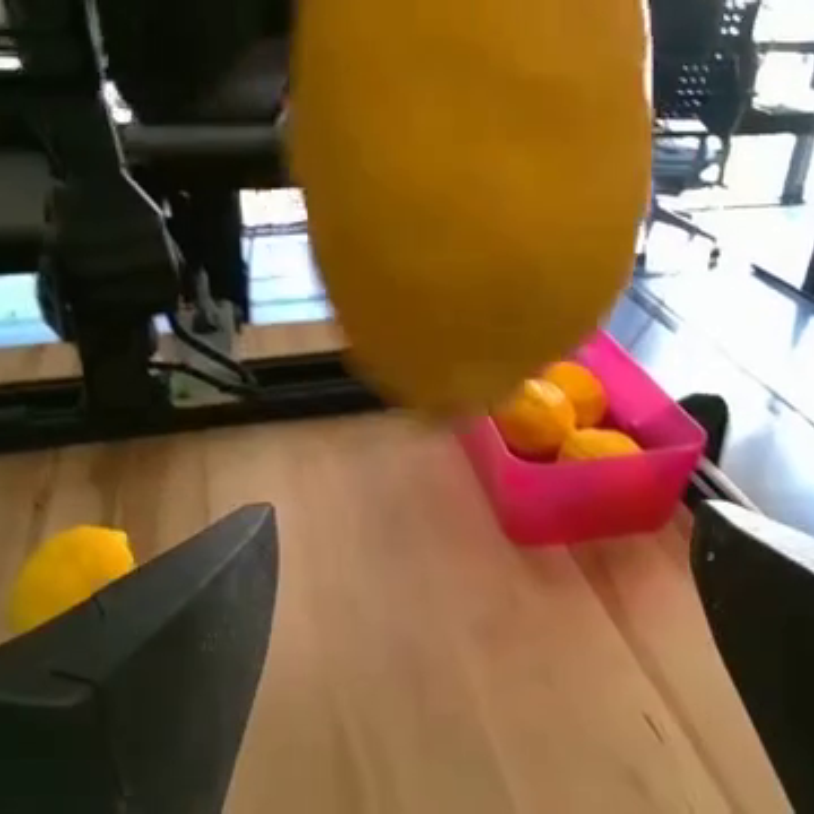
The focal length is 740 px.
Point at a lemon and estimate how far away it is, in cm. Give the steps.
Pixel: (471, 193)
Edges: (308, 210), (645, 210)
Span in the image = 645 - 308 = 337 px
True span ≈ 4.9 cm
Distance = focal length * true span / span in the image = 740 * 4.9 / 337 = 10.8 cm
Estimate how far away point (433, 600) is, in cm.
41.3
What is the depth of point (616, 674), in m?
0.371
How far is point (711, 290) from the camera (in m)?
3.270
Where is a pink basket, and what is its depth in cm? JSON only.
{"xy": [584, 473], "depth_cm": 41.8}
